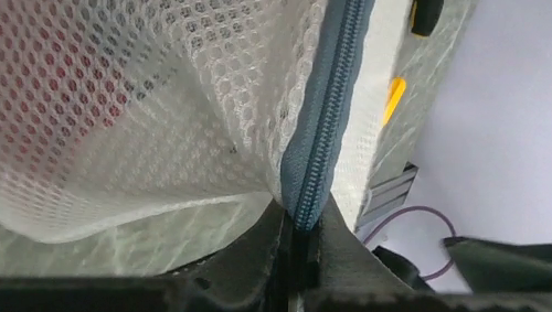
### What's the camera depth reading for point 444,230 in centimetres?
Around 76.9 centimeters.

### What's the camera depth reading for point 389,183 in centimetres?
Around 71.3 centimeters.

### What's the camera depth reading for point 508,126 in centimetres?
Around 67.8 centimeters.

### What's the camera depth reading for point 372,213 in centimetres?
Around 71.7 centimeters.

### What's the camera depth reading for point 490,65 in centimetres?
Around 68.1 centimeters.

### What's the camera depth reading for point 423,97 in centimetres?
Around 64.6 centimeters.

